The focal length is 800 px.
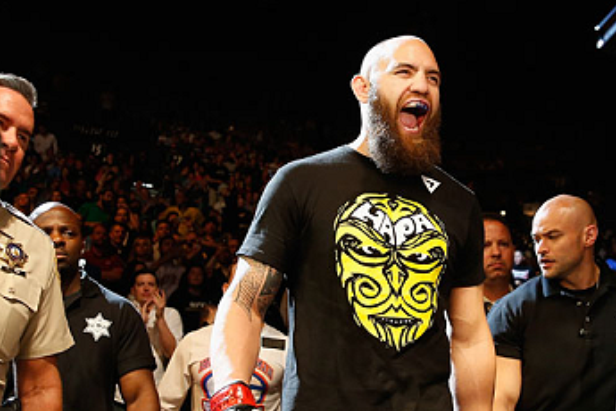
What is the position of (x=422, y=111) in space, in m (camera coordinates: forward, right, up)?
(2.73, 0.39, 0.32)

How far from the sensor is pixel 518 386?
3576mm

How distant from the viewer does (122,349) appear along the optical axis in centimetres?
400

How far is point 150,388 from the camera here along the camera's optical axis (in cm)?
401

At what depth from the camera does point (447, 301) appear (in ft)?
8.84

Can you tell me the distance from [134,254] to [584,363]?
617cm

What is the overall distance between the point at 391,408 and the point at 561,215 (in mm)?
1786

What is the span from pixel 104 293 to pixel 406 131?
2074 mm

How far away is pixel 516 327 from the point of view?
12.1ft

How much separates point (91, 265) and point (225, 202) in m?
2.65

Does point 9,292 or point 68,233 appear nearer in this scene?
point 9,292

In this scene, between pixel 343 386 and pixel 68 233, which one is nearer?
pixel 343 386

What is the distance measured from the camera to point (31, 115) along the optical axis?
303 centimetres

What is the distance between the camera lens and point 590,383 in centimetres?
351

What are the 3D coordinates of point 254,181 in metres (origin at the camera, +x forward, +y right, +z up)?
(11.18, -0.72, 0.32)

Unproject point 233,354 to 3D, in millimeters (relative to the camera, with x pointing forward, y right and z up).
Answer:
(2436, -226, -452)

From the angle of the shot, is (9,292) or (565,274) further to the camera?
(565,274)

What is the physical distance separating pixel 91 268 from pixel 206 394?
11.9 feet

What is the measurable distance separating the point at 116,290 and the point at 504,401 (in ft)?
18.7

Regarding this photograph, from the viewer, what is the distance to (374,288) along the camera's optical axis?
8.22 ft

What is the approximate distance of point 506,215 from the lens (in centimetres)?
1183
